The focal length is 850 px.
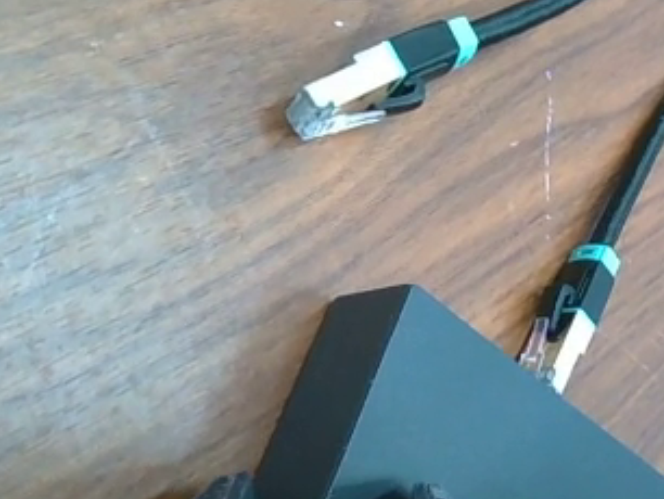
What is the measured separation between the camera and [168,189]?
157 mm

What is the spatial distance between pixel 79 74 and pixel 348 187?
5.7 cm

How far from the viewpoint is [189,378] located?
0.501 feet

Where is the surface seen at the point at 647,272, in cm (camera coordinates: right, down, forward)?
(9.0, 0.6, 23.7)

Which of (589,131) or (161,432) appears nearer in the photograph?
(161,432)

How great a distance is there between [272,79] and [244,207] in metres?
0.027

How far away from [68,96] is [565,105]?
0.430 ft

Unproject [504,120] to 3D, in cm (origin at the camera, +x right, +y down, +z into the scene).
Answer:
(4.3, -3.1, 21.1)

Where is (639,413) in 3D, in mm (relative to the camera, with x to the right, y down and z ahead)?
(85, 45, 226)

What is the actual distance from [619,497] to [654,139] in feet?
0.359

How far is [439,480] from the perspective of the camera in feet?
0.493

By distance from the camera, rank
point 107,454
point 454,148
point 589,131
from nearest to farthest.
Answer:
point 107,454 < point 454,148 < point 589,131

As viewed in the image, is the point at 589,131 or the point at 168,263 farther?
the point at 589,131

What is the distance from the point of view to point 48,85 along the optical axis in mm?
148

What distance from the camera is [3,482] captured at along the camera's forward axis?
0.432 ft

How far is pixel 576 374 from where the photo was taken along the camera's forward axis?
213 millimetres

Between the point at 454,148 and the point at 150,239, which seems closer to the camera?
the point at 150,239

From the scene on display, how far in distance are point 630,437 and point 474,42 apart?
0.113 m

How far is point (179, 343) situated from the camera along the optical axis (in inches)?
6.02

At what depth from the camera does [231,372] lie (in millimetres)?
158

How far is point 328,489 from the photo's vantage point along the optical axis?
0.450 feet

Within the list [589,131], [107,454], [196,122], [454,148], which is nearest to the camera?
[107,454]

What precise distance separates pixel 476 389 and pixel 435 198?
53 millimetres
